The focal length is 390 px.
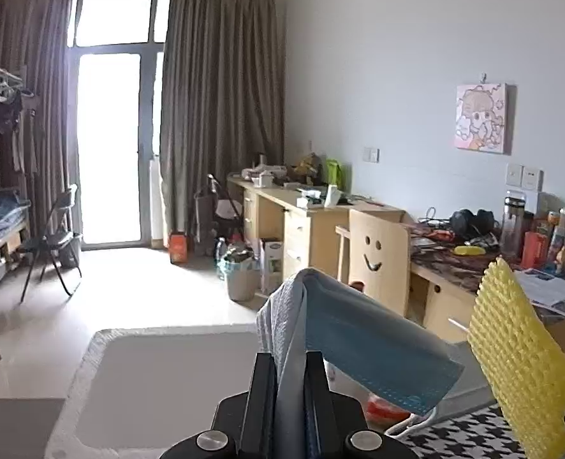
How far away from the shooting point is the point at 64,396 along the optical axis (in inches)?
57.14

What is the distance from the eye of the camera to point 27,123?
279.1 cm

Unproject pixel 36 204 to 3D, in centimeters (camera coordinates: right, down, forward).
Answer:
(-222.0, -27.2, 306.0)

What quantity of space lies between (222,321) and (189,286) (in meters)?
0.63

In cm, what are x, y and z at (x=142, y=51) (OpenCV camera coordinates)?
(-134.9, -175.5, 337.8)

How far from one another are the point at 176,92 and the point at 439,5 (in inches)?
98.33

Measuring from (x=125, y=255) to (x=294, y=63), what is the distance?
2369 mm

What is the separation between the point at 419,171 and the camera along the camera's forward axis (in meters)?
1.93

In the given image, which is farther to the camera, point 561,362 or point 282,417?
point 561,362

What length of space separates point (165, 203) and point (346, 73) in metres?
2.00

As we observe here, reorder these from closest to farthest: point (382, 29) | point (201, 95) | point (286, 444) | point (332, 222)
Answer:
point (286, 444), point (332, 222), point (382, 29), point (201, 95)

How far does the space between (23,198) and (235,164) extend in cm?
202.6

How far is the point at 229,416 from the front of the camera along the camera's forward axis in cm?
9.0

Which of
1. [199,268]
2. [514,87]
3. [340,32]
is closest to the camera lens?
[514,87]

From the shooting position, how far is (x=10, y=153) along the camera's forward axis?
111.06 inches

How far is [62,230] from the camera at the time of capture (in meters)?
2.85

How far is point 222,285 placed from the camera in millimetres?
2863

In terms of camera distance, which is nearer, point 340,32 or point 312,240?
point 312,240

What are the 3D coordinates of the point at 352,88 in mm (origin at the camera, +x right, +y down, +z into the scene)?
(469, -966, 2529)

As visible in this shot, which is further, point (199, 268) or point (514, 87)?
point (199, 268)

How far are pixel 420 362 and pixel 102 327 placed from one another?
233.5cm

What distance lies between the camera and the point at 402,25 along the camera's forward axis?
194.3cm

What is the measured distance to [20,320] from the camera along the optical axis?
2.06m
